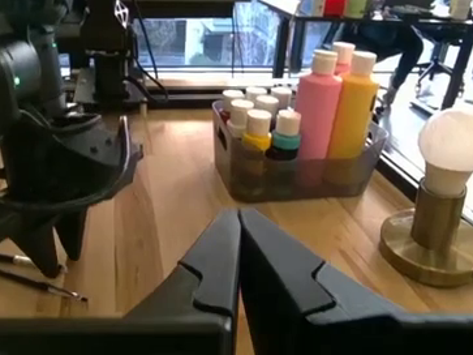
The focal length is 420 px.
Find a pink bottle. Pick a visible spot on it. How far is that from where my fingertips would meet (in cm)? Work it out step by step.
Where the fingertips would meet: pixel (244, 223), depth ≈ 10.9 cm
Pink bottle: pixel (318, 90), depth ≈ 48.2 cm
Ahead = object depth − fingertip depth = 48.2 − 10.9 = 37.3 cm
Right of the fingertips ≈ 12.0 cm
Down from the fingertips ≈ -8.7 cm
Straight-line distance = √(ahead² + right² + down²) = √(37.3² + 12.0² + (-8.7)²) = 40.1 cm
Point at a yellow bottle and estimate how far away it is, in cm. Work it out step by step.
Location: (358, 92)
Edge pixels: (344, 159), (366, 53)
Apparent size = √((366 − 344)² + (159 − 53)²) = 108 px
Physical size ≈ 12.8 cm
Depth = focal length × physical size ÷ apparent size = 420 × 12.8 ÷ 108 = 49.8 cm
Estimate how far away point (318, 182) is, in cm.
50.4
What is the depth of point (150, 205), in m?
0.48
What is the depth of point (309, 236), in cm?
44.7
